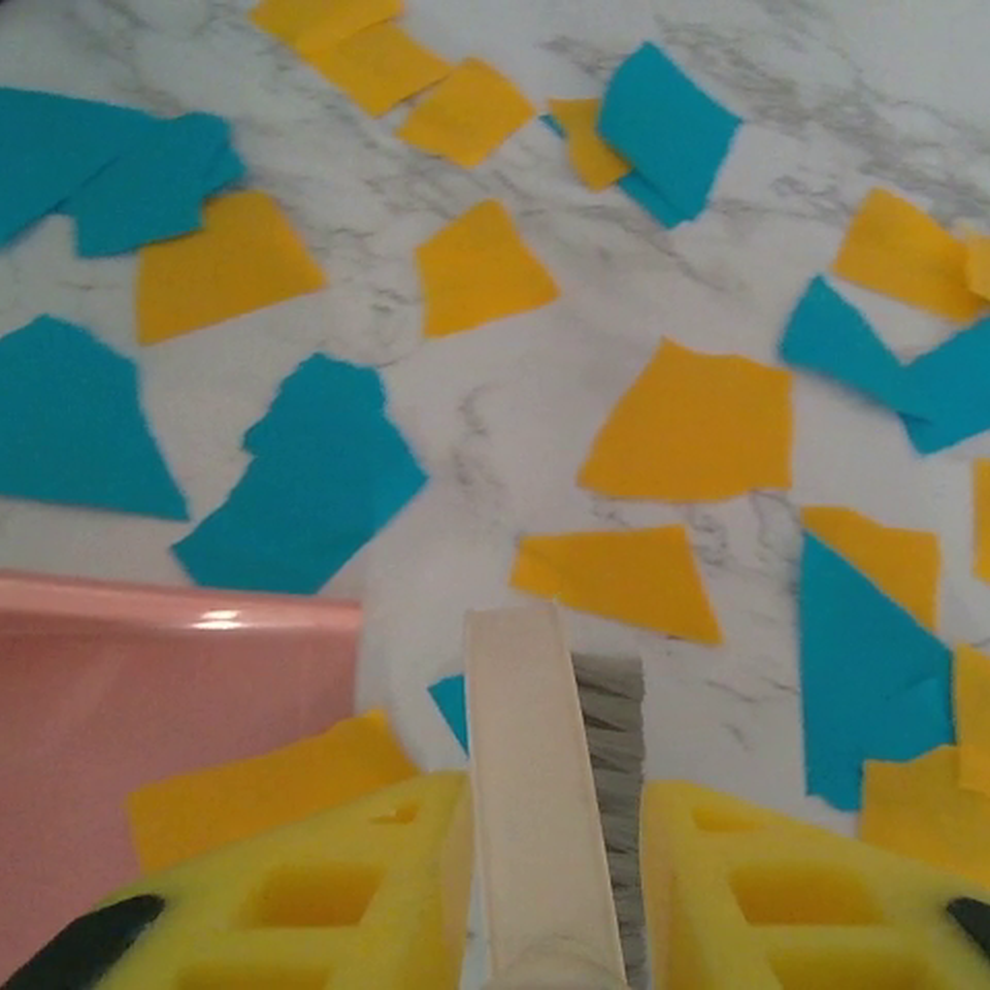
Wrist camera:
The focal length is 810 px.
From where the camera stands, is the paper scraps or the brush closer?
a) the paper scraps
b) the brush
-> b
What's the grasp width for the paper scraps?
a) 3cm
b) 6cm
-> b
